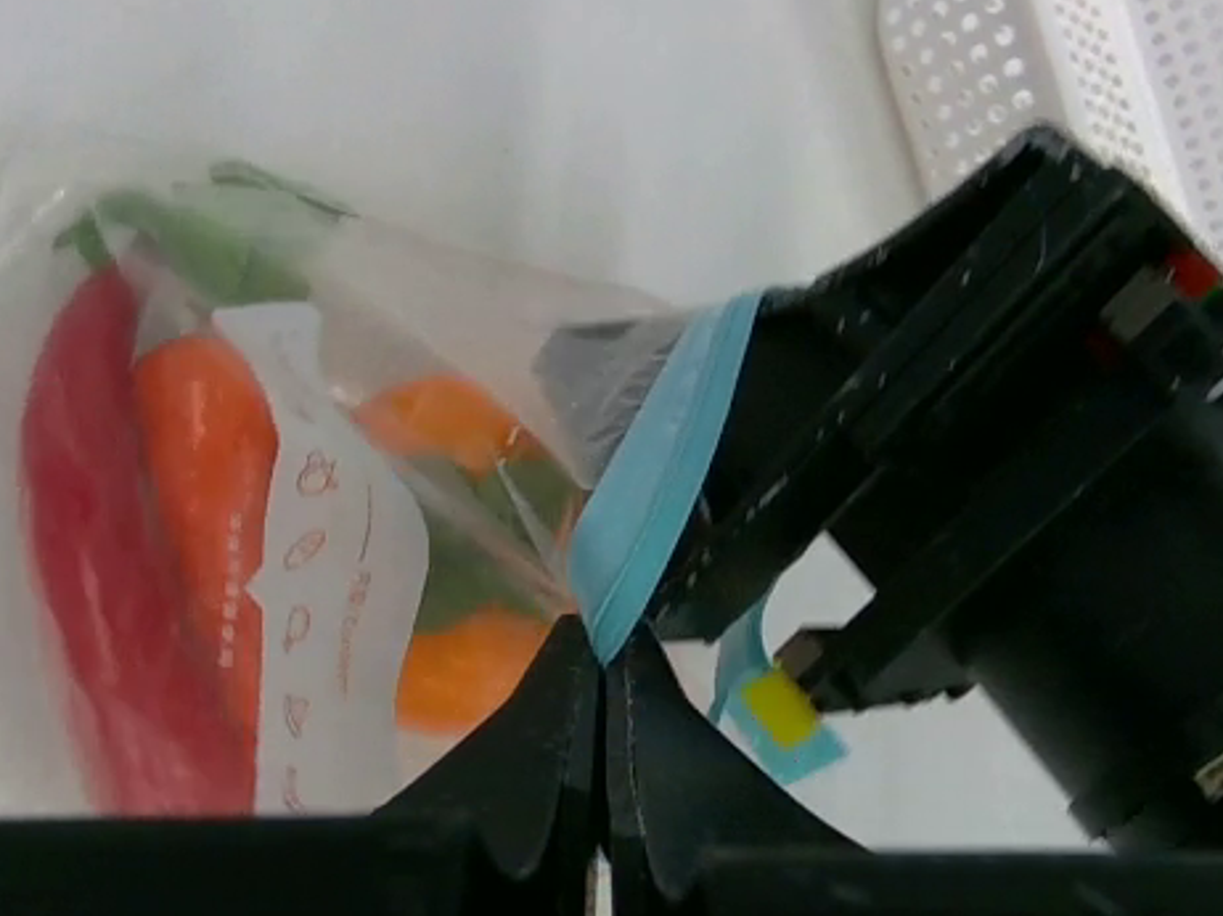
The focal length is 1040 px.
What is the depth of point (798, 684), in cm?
18.1
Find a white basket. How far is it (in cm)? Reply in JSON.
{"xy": [1150, 11], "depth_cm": 51.2}
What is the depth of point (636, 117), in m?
0.36
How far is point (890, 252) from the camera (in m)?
0.15
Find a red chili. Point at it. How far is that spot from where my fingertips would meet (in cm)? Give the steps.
Where the fingertips would meet: at (602, 643), depth ≈ 14.9 cm
Red chili: at (154, 734), depth ≈ 23.7 cm
Ahead = object depth - fingertip depth = 23.7 - 14.9 = 8.8 cm
Right of the fingertips ≈ -10.3 cm
Down from the fingertips ≈ 3.3 cm
Total distance = sqrt(ahead^2 + right^2 + down^2) = sqrt(8.8^2 + (-10.3)^2 + 3.3^2) = 13.9 cm
